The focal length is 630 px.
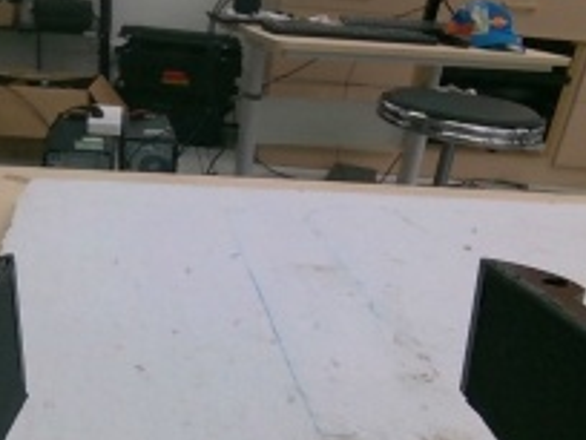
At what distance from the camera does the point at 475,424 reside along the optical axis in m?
0.241

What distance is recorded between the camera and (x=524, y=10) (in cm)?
278.9

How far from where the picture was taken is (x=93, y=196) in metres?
0.398

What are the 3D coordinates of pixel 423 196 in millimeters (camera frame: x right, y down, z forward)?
(95, -16, 493)

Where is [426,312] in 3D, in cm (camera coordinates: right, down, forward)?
(6.4, 4.6, 31.9)

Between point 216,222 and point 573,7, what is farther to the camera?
point 573,7

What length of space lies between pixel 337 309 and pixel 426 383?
6.1 centimetres

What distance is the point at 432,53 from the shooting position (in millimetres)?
1582

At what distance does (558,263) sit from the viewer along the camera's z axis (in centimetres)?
40.3

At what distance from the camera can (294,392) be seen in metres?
0.240

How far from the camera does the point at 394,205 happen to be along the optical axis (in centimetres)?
46.5

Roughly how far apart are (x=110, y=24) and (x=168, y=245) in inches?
116.87

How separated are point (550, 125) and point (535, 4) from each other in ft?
1.745

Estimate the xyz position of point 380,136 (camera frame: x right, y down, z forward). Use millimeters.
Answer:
(369, -361, 2884)

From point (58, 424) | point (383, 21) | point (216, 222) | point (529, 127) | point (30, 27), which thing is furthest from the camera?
point (30, 27)

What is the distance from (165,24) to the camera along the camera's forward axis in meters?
3.185

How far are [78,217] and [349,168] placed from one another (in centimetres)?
247.4

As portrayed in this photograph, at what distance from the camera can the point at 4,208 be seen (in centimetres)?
41.8

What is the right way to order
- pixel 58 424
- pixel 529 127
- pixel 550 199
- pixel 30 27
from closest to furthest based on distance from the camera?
pixel 58 424 < pixel 550 199 < pixel 529 127 < pixel 30 27

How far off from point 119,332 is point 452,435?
0.450ft

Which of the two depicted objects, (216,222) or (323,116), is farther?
(323,116)

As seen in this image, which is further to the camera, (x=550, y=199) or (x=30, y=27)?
(x=30, y=27)

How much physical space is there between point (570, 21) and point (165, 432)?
300.0cm
